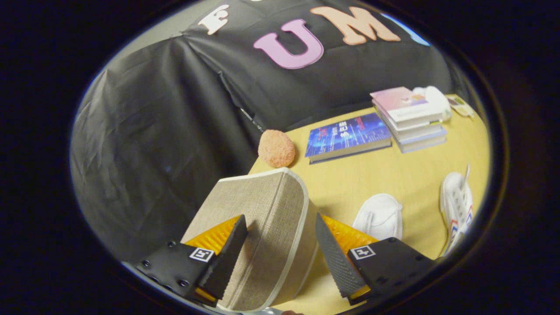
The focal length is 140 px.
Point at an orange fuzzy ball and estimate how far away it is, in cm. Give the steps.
Position in the image: (277, 149)
Endpoints: (259, 145), (295, 153)
Apparent size = √((295 - 259)² + (153 - 145)²) = 37 px
Physical size ≈ 11.0 cm
Distance = focal length · physical size / apparent size = 140 · 11.0 / 37 = 41.6 cm
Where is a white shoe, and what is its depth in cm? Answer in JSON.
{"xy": [378, 221], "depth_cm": 14.4}
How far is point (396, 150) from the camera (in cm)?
19.2
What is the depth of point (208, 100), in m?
0.597
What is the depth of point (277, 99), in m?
0.646
